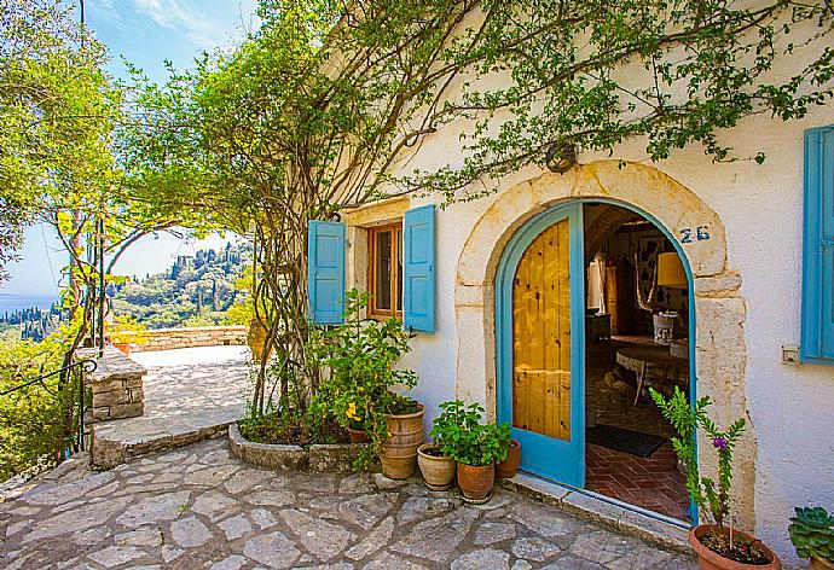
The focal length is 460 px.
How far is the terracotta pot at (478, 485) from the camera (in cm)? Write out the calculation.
Endpoints: (475, 465), (475, 502)
True size ≈ 27.1 cm
Apparent size = 502 - 465 = 37 px
Distance from the camera = focal length · true size / apparent size = 460 · 27.1 / 37 = 336.9 cm
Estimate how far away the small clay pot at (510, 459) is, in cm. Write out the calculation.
Endpoints: (519, 442), (499, 479)
True size ≈ 32.9 cm
Apparent size = √((519 - 499)² + (479 - 442)²) = 42 px
Distance from the camera = focal length · true size / apparent size = 460 · 32.9 / 42 = 360.3 cm
